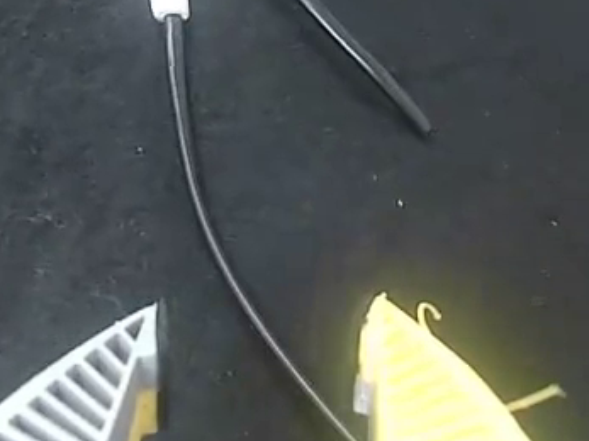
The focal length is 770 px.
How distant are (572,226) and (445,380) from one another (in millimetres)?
126

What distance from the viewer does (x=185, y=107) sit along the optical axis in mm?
195

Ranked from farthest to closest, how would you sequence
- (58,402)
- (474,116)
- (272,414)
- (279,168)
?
1. (474,116)
2. (279,168)
3. (272,414)
4. (58,402)

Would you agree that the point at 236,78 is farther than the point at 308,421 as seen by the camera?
Yes

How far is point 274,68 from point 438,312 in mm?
78

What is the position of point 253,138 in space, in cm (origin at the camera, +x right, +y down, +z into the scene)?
(-1.1, -2.2, 20.1)

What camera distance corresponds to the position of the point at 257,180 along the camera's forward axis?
19.7 cm

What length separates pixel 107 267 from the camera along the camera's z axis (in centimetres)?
17.9

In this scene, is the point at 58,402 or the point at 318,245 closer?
the point at 58,402

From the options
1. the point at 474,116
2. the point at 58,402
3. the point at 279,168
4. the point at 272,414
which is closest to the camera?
the point at 58,402

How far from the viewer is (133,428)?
10.7 cm

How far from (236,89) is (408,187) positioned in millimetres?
53

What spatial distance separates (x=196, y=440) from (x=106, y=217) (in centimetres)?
5.6

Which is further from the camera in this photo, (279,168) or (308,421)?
(279,168)

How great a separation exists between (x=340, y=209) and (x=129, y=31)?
73mm

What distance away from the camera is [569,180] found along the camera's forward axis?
219mm

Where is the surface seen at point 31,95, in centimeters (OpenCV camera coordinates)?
(-6.6, -3.1, 19.0)

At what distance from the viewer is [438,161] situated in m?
0.212

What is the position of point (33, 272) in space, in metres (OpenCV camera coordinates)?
(-0.060, 0.012, 0.175)

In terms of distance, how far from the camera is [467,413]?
99mm

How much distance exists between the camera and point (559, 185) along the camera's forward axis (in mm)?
218

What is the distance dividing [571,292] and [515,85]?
2.44 inches

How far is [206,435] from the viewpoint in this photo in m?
0.172
